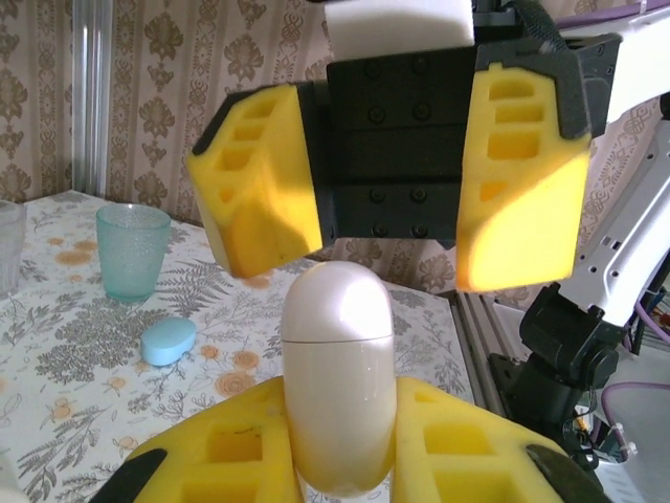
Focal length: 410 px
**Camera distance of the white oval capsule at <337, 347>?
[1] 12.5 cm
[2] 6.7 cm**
[2] 6.7 cm

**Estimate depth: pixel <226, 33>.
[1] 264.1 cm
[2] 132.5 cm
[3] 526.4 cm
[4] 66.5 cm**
[4] 66.5 cm

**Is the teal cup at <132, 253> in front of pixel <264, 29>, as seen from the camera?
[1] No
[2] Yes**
[2] Yes

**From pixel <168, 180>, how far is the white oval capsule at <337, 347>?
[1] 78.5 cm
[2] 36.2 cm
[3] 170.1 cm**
[1] 78.5 cm

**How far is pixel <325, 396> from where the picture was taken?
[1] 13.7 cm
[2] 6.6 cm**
[2] 6.6 cm

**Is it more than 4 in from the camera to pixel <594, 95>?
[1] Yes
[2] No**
[1] Yes

